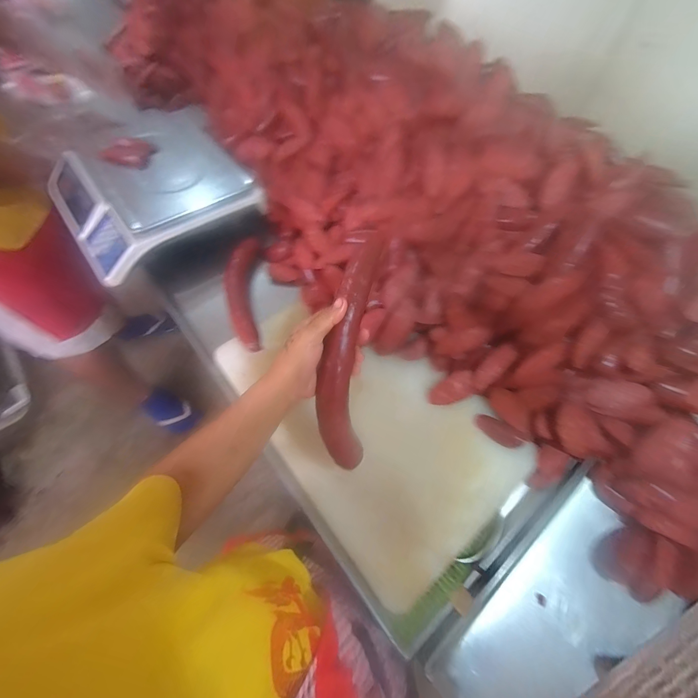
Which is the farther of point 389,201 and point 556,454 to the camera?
point 389,201

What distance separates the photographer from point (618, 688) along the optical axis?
237 mm

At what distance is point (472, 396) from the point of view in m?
0.48

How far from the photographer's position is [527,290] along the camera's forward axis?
44.7 cm

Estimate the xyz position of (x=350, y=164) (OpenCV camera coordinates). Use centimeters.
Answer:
(0.4, -33.7, 57.9)

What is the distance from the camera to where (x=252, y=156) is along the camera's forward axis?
2.119 ft

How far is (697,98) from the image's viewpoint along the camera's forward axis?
1.43 metres

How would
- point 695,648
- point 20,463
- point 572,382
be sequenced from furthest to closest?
point 20,463 > point 572,382 > point 695,648

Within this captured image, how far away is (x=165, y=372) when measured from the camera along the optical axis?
1376mm

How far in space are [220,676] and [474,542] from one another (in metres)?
0.35

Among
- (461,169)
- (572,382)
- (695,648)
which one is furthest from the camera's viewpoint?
(461,169)

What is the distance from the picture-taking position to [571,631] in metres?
0.38

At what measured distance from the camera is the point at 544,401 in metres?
0.45

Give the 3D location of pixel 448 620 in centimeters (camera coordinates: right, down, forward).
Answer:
(11.9, 32.3, 37.3)

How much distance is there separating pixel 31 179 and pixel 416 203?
0.84m

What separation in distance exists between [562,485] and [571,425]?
88mm

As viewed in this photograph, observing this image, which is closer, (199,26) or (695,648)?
(695,648)

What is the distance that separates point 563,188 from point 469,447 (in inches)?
16.16

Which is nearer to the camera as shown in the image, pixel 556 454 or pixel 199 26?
pixel 556 454

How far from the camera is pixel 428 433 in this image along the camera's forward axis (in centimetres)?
46.8

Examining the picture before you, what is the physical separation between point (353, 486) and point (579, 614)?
1.014 ft

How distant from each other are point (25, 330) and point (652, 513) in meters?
1.42

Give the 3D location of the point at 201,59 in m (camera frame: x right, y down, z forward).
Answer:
(-0.410, -0.808, 0.885)
